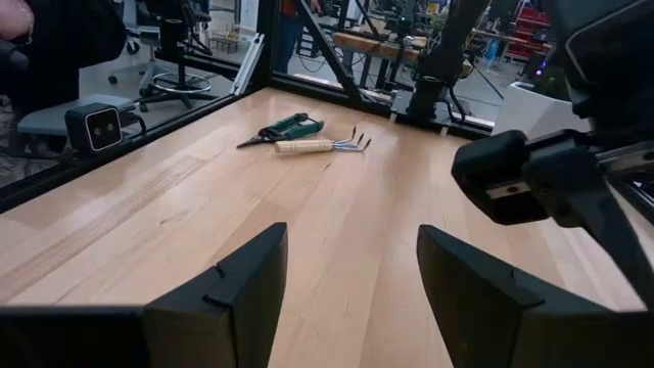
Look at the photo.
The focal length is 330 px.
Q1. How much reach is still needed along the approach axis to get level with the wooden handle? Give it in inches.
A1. 14.3 inches.

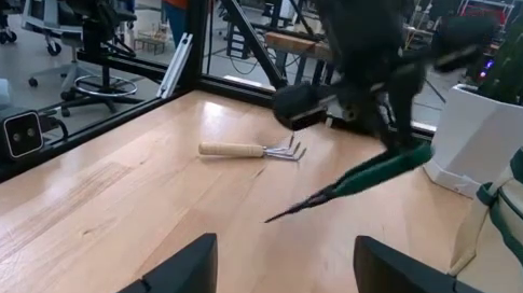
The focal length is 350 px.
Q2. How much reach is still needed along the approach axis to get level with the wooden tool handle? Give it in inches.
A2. 14.4 inches.

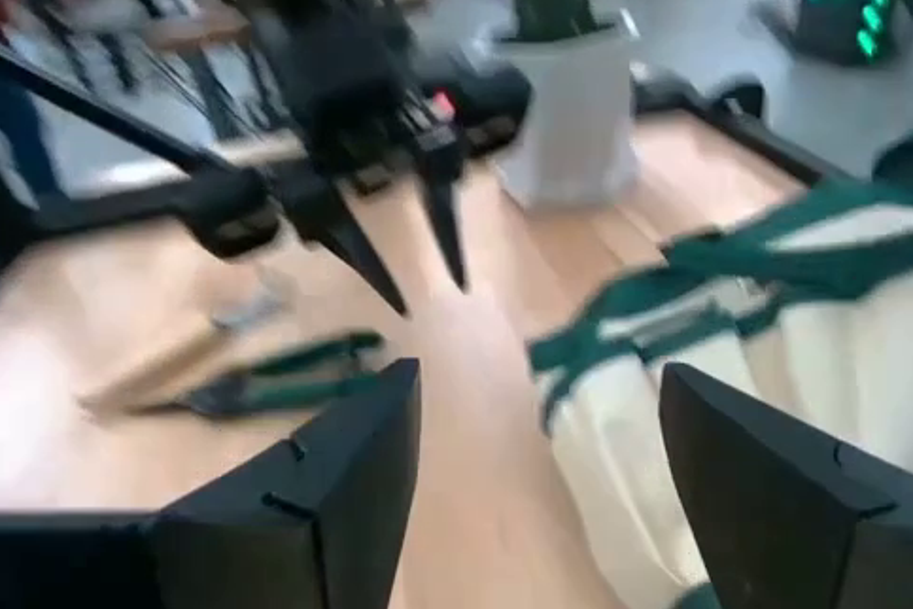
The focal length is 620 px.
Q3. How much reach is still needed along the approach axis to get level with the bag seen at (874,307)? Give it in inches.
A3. 4.1 inches.

